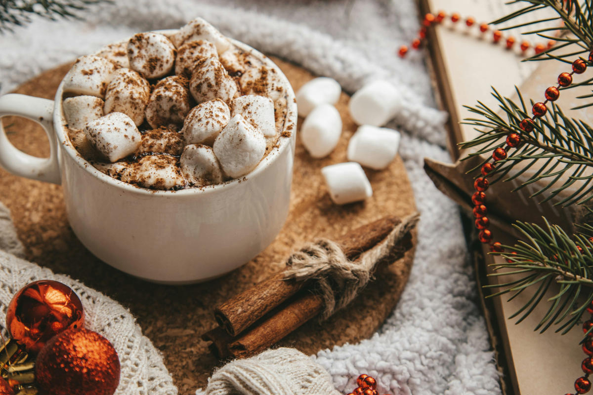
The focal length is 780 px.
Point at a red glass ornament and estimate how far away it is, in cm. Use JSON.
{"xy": [42, 313], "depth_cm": 27.1}
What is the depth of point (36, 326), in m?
0.271
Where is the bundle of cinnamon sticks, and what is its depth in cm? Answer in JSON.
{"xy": [285, 299], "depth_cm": 31.1}
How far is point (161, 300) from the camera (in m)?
0.320
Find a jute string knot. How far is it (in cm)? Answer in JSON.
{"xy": [340, 267], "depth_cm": 30.9}
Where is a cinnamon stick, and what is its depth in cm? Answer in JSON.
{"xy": [287, 288], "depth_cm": 31.0}
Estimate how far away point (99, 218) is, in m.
0.286
